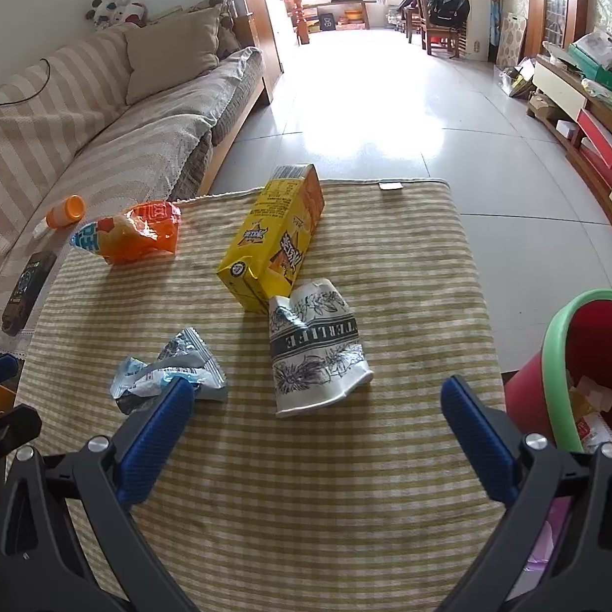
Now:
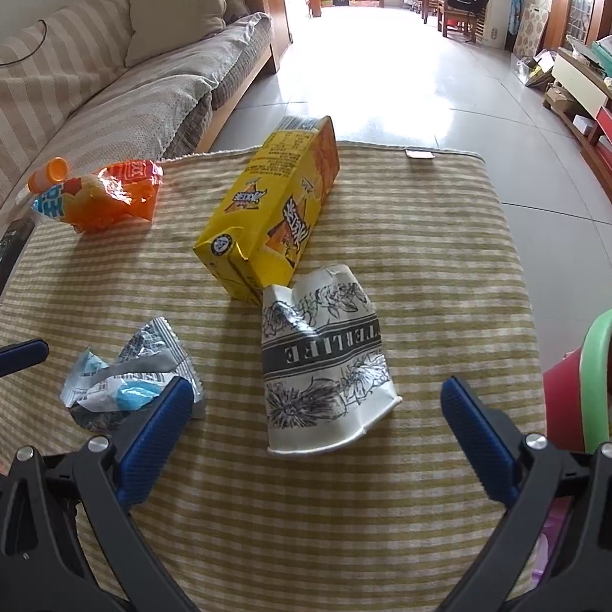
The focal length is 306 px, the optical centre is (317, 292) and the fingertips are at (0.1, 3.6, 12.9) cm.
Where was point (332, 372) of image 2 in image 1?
[318, 351]
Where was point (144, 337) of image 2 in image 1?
[178, 342]
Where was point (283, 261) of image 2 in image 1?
[283, 280]
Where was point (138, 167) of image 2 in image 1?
[159, 209]
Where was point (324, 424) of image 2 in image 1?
[315, 387]
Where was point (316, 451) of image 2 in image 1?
[310, 408]
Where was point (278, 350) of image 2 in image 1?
[281, 340]
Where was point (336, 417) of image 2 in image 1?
[323, 383]
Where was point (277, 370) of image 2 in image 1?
[281, 353]
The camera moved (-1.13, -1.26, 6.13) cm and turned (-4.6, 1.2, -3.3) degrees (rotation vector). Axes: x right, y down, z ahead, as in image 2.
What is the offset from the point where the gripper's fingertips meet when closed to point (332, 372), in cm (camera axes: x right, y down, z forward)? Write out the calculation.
Same point in image 1: (318, 351)
Lens distortion: small
With the camera's turn undone = (318, 351) rotated by (4.6, -1.2, 3.3) degrees = (309, 326)
Parallax in y = 326 - 372 = -46 px
Pixels from centre = 326 - 292 = 34 px
Depth = (focal length · move down - pixels from centre · move ahead) / parallax = (306 · (-1.26) - 34 · 6.13) / (-46) = (-385.56 - 208.42) / (-46) = -593.98 / (-46) = 12.9 cm
Right of the camera = (x - centre x) · depth / focal length = (332 - 317) · 12.9 / 306 = 0.6 cm
Down from the camera = (y - centre y) · depth / focal length = (372 - 292) · 12.9 / 306 = 3.4 cm
From the fingertips = (right, down, depth) - fingertips = (0.6, 3.4, 12.9) - (0.1, 3.6, 12.9) = (0.5, -0.2, 0.0) cm
Is that point where the fingertips would close? yes
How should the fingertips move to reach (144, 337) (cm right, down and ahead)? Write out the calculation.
Same point in image 1: (178, 342)
Lens distortion: noticeable, but triangulation still works here
With the camera's turn undone = (178, 342) rotated by (4.6, -1.2, 3.3) degrees = (170, 309)
Parallax in y = 309 - 337 = -28 px
Pixels from centre = 309 - 292 = 17 px
Depth = (focal length · move down - pixels from centre · move ahead) / parallax = (306 · (-1.26) - 17 · 6.13) / (-28) = (-385.56 - 104.21) / (-28) = -489.77 / (-28) = 17.5 cm
Right of the camera ≈ -11.3 cm
Down from the camera ≈ 3.0 cm
From the fingertips = (right, down, depth) - fingertips = (-11.3, 3.0, 17.5) - (0.1, 3.6, 12.9) = (-11.4, -0.6, 4.6) cm
Is that point where the fingertips would close? no
